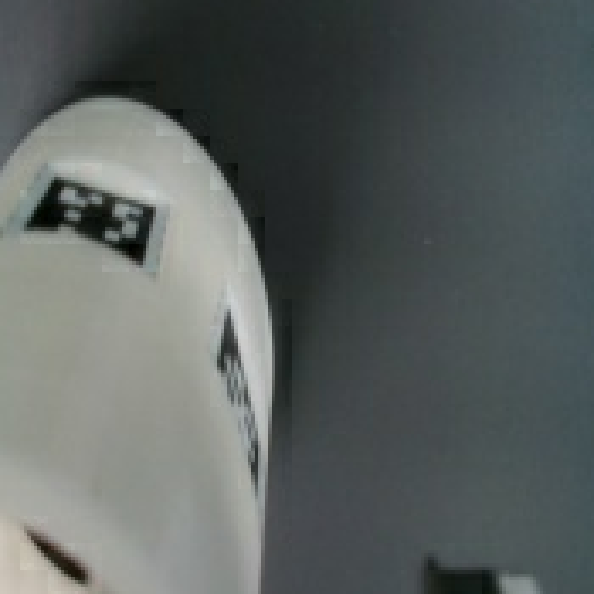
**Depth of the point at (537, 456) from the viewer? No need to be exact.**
7 inches

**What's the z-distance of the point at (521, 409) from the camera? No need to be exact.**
7 inches

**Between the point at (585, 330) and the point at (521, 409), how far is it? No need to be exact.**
1 inch

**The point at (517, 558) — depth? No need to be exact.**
7 inches

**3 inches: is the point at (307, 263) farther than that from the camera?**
yep

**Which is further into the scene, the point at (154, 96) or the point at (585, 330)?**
the point at (585, 330)

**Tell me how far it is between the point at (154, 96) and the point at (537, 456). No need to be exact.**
5 inches

